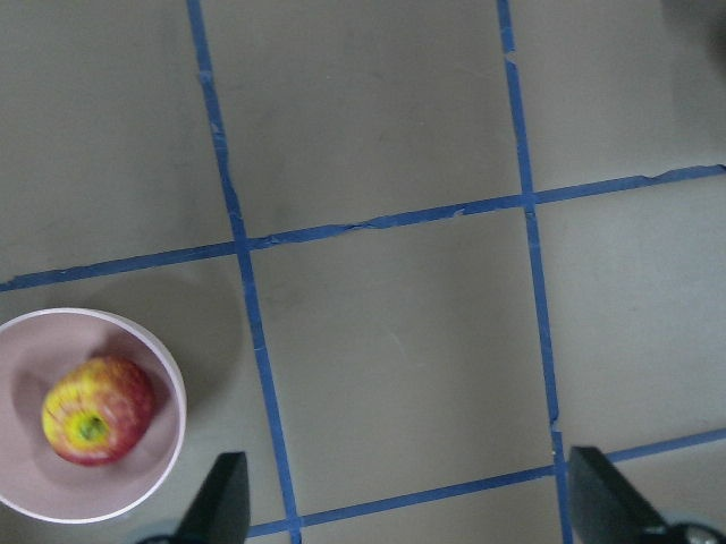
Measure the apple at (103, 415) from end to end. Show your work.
True size ≈ 6.9 cm
Edges: (69, 371), (129, 450)
Size in pixels = √((129 - 69)² + (450 - 371)²) = 99 px
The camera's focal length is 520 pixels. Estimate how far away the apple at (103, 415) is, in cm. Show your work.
Depth = focal length × true size / size in pixels = 520 × 6.9 / 99 = 36.2 cm
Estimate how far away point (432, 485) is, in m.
0.450
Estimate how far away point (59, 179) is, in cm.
39.4
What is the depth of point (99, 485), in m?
0.391
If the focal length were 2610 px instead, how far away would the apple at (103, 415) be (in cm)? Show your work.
Depth = focal length × true size / size in pixels = 2610 × 6.9 / 99 = 181.9 cm
